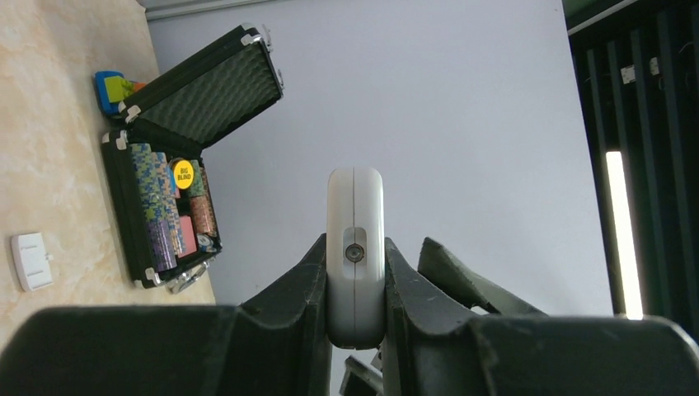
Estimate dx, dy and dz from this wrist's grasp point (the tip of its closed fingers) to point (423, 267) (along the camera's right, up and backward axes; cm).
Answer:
(4.6, -2.8, -9.4)

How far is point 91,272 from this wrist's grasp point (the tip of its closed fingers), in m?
0.381

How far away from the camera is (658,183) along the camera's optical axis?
74.08 inches

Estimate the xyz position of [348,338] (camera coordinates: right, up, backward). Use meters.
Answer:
(-0.002, -0.039, -0.099)

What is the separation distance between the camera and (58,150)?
37.6 centimetres

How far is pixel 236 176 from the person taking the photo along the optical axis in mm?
783

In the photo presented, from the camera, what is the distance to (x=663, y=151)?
1.866m

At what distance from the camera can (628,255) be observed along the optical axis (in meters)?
2.167

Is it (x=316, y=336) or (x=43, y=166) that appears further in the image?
(x=43, y=166)

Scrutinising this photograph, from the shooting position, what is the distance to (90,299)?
0.376 m

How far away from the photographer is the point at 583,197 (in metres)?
0.881

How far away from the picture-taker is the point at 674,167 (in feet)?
5.869

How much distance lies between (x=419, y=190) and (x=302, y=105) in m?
0.329

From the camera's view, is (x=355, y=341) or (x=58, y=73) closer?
(x=355, y=341)

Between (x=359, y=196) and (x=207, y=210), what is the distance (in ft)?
2.103

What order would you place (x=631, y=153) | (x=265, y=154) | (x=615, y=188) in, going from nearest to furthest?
(x=265, y=154)
(x=631, y=153)
(x=615, y=188)

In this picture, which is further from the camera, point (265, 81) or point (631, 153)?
point (631, 153)

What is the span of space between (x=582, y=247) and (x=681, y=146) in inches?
54.28

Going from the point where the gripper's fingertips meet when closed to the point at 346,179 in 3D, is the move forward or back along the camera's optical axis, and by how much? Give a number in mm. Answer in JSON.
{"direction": "back", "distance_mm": 42}

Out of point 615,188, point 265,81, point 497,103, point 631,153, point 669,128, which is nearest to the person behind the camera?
point 265,81

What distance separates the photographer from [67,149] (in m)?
0.390

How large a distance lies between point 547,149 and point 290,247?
2.164 ft

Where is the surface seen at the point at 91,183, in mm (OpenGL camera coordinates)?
(-314, 17, -418)

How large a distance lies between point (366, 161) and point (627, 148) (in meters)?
1.984

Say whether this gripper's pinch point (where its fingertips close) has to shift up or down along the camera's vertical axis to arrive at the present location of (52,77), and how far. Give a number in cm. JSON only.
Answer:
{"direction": "up", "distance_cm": 15.3}

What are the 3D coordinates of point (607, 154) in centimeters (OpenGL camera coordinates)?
(157.8, 27.1, -220.2)

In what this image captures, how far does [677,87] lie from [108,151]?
2300 millimetres
